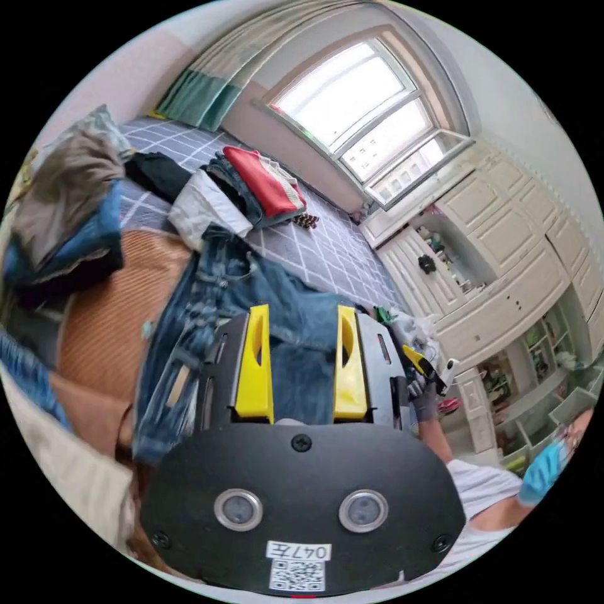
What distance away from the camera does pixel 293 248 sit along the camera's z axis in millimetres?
1059

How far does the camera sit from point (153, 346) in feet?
0.937

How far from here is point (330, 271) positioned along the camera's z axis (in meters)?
1.318

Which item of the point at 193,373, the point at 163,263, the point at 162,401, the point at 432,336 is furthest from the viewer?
the point at 432,336

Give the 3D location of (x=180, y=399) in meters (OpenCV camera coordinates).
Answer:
(-0.230, 0.172, 0.255)

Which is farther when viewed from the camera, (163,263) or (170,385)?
(163,263)

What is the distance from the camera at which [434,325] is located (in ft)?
7.068

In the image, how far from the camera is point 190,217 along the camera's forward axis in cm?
51.2

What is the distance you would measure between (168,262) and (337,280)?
1.100m

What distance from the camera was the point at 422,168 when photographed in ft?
7.435

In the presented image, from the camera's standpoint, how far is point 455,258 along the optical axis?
241.6 centimetres

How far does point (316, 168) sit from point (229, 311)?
10.278ft

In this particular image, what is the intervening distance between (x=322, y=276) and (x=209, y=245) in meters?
0.768

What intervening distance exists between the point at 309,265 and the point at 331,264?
0.383 meters

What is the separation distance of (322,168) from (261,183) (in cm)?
251.1

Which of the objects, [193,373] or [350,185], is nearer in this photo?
[193,373]

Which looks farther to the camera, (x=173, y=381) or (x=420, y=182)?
(x=420, y=182)

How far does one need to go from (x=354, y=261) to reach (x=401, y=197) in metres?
1.979

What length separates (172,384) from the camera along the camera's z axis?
10.24 inches

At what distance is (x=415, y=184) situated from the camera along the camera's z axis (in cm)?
237.1

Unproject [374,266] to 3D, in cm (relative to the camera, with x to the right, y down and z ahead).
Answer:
(115.0, -65.9, 269.9)

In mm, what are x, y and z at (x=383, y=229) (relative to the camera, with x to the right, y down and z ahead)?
(1482, -1443, 2920)

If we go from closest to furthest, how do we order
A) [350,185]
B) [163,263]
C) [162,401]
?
1. [162,401]
2. [163,263]
3. [350,185]
